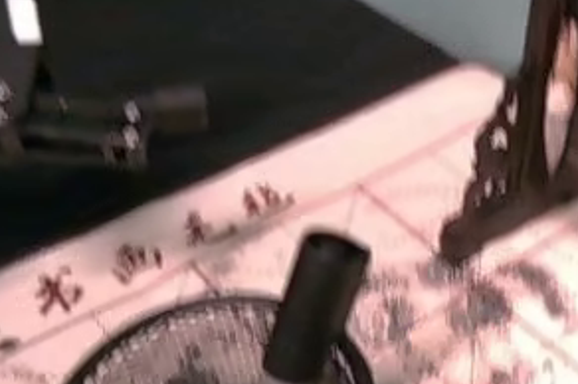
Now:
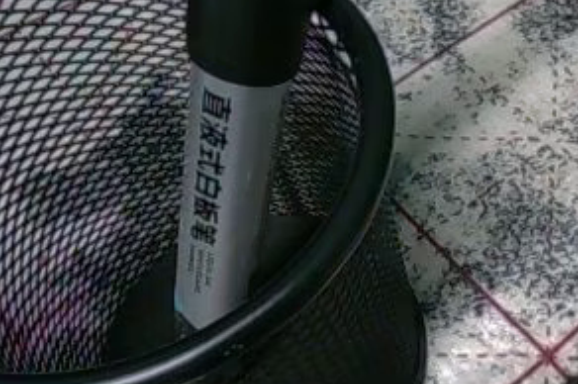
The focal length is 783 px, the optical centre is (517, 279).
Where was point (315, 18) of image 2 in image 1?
[332, 347]
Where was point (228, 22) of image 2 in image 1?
[291, 356]
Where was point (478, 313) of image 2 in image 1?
out of view
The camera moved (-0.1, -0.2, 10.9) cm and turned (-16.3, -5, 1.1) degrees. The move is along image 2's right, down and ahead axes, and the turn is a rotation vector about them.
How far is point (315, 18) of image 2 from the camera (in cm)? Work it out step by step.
In image 1: (332, 347)
Lens distortion: small
Without the rotation = (332, 347) rotated by (16.3, 5, -1.1) degrees = (400, 126)
Parallax in y = 126 - 18 = 108 px
Pixels from centre = 126 - 279 = -153 px
Depth = (focal length × move down - pixels from centre × move ahead) / parallax = (783 × (-0.2) - (-153) × 10.9) / 108 = (-156.6 - (-1667.7)) / 108 = 1511.1 / 108 = 14.0 cm
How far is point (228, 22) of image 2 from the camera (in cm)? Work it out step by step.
In image 1: (291, 356)
Lens distortion: small
Without the rotation = (291, 356) rotated by (16.3, 5, -1.1) degrees = (361, 136)
Parallax in x = 361 - 228 = 133 px
Pixels from centre = 361 - 517 = -156 px
Depth = (focal length × move right - pixels from centre × move ahead) / parallax = (783 × (-0.1) - (-156) × 10.9) / 133 = (-78.3 - (-1700.4)) / 133 = 1622.1 / 133 = 12.2 cm
